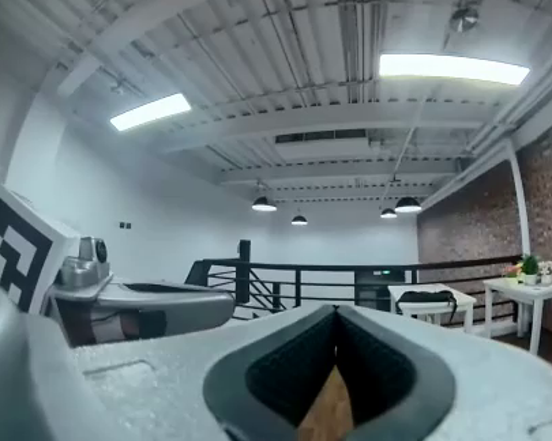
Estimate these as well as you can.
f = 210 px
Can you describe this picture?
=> A gripper's camera looks out over a bright indoor space with white walls, a beamed ceiling and furniture along one side.
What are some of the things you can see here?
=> Ceiling lights, a railing, white tables, a brick wall
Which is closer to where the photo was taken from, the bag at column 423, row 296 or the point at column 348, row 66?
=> the bag at column 423, row 296
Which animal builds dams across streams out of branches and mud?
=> A beaver
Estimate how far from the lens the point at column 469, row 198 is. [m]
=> roughly 2.81 m
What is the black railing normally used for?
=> It keeps people from falling over an edge.
